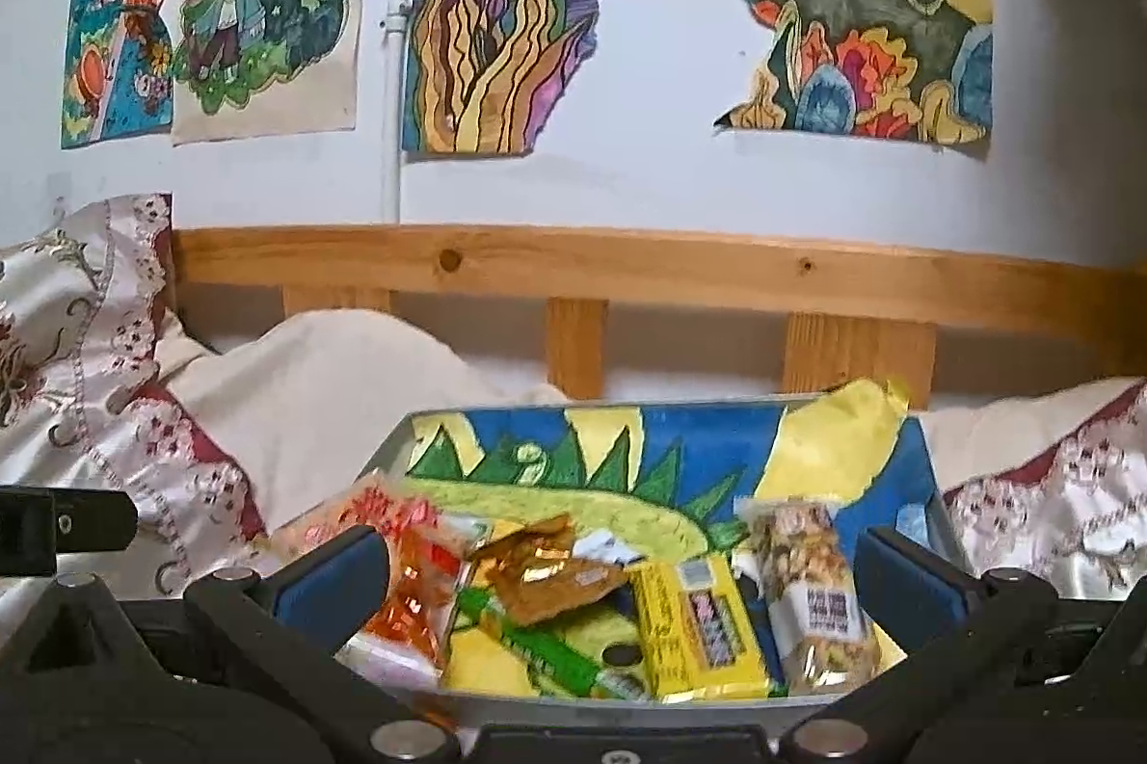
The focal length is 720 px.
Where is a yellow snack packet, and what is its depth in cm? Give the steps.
Position in the image: (696, 630)
Edges: (641, 642), (749, 622)
Size in the image = √((749 − 641)² + (642 − 622)²) = 110 px
True size ≈ 5.1 cm
Depth = focal length × true size / size in the image = 720 × 5.1 / 110 = 33.4 cm
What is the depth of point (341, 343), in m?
0.542
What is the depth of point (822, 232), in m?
0.579
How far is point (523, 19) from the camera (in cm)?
58.1
